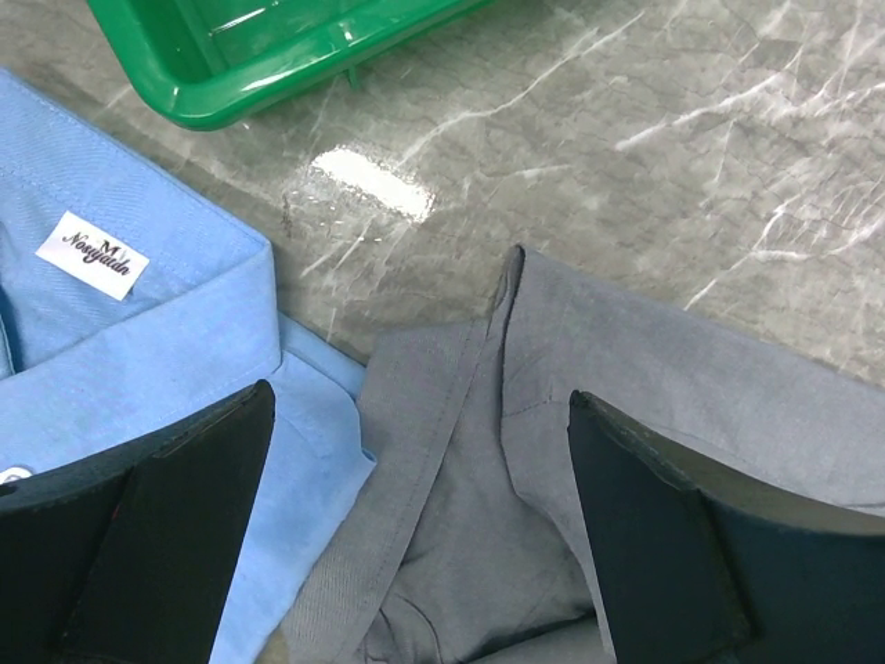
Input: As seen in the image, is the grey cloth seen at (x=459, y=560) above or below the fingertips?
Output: In the image, the grey cloth seen at (x=459, y=560) is below the fingertips.
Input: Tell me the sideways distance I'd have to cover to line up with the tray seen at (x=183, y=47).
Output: Around 8.5 cm left.
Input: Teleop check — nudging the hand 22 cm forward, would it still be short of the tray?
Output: nope
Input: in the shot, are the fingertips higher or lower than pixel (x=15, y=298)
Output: The fingertips are lower in the shot.
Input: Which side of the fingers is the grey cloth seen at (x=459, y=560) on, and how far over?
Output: I'd say 1.5 cm right.
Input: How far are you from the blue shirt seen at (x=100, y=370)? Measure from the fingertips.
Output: roughly 13.0 cm
